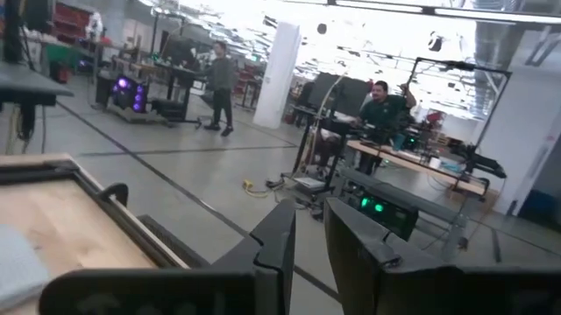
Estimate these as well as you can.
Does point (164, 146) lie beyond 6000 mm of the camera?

no

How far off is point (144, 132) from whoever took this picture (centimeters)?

about 402.6 cm

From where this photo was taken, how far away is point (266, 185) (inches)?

about 133.1 in

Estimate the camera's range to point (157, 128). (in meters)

about 4.393 m

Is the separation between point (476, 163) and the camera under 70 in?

no

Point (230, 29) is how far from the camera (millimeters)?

about 5481 mm

